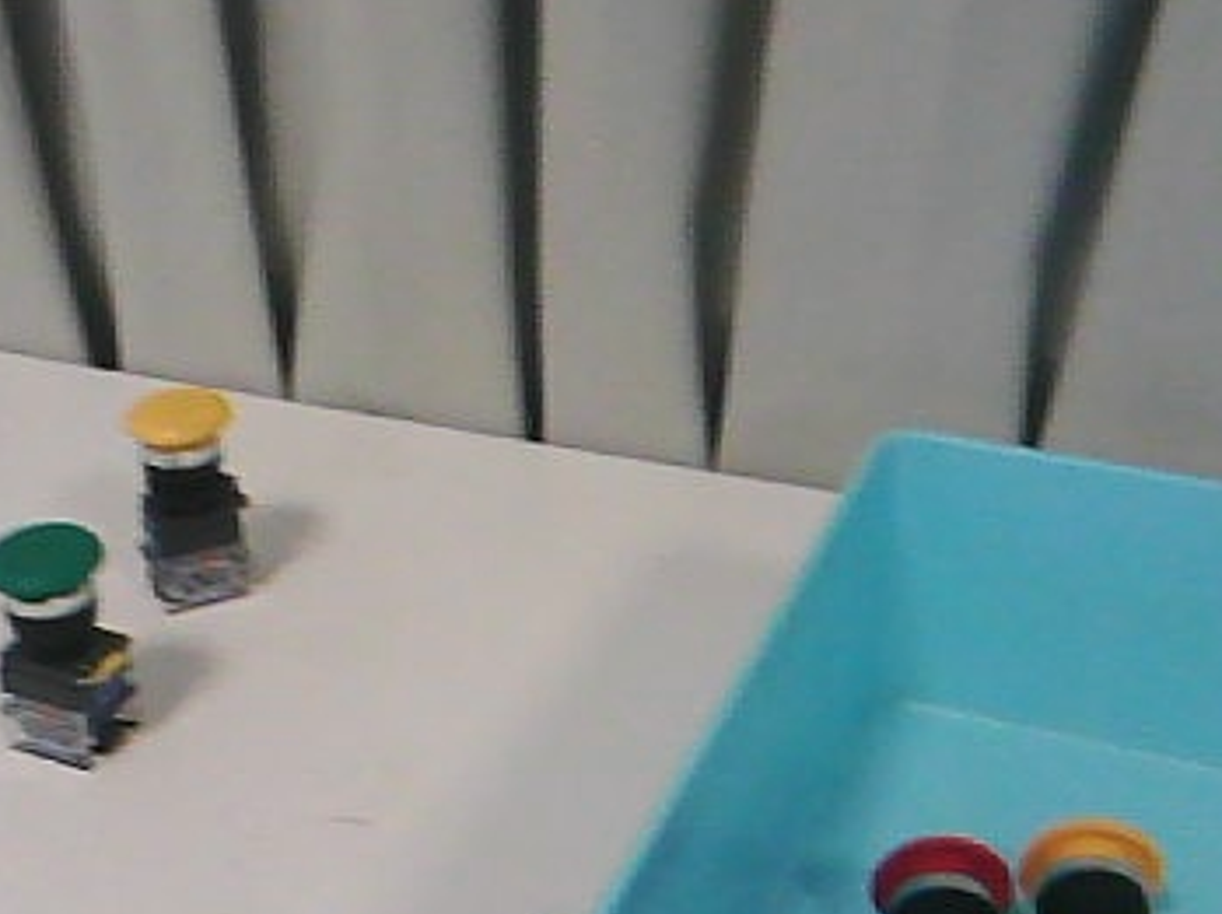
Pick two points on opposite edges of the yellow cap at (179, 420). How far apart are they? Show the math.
Actual size ≈ 3.8 cm
Edge pixels: (127, 420), (232, 420)
Size in the image = 232 - 127 = 105 px
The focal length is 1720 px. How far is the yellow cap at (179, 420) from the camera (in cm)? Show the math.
Depth = focal length × actual size / size in the image = 1720 × 3.8 / 105 = 62.2 cm
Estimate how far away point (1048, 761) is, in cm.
55.9
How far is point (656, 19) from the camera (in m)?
0.62
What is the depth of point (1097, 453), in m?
0.66
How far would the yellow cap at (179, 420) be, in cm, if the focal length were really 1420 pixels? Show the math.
Depth = focal length × actual size / size in the image = 1420 × 3.8 / 105 = 51.4 cm
